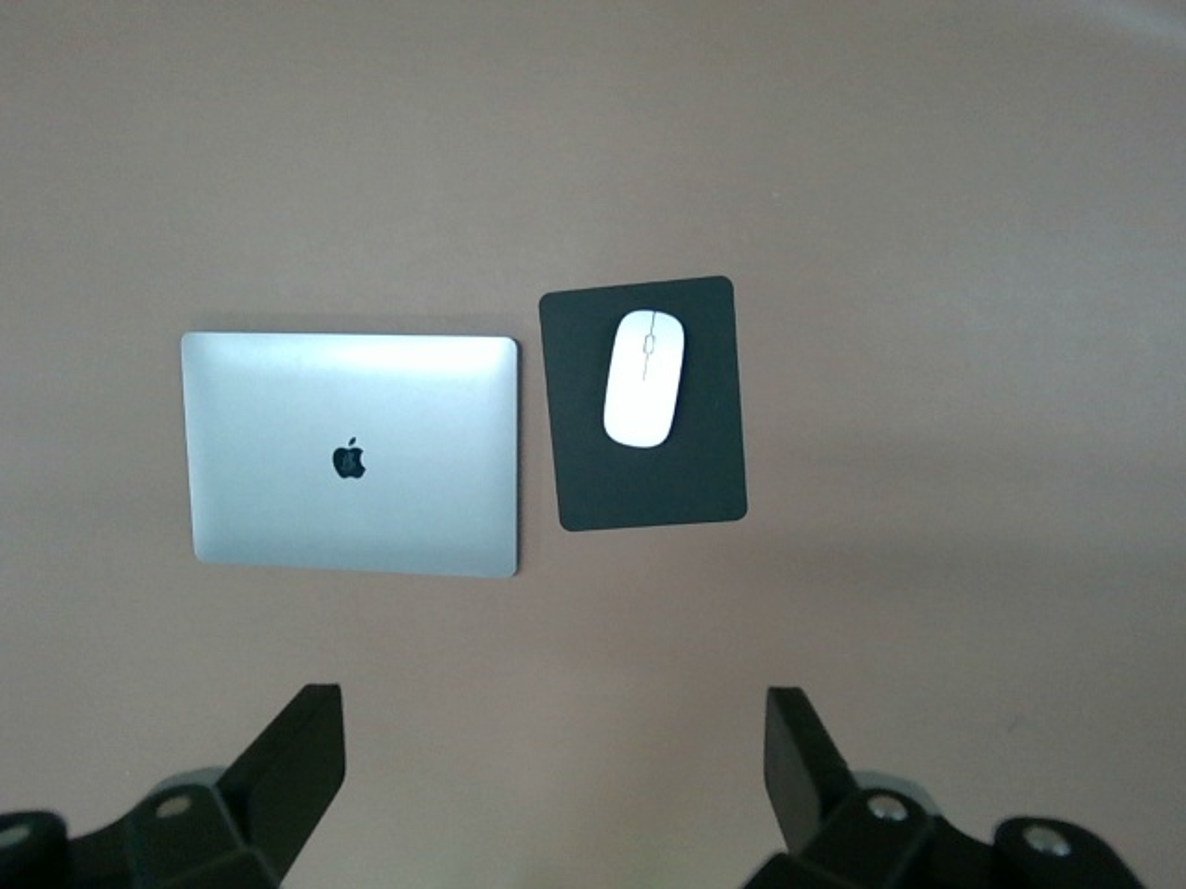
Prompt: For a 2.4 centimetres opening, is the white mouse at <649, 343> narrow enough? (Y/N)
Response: N

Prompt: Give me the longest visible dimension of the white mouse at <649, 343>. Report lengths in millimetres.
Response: 112 millimetres

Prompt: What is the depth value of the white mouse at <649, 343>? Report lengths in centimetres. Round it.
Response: 59 centimetres

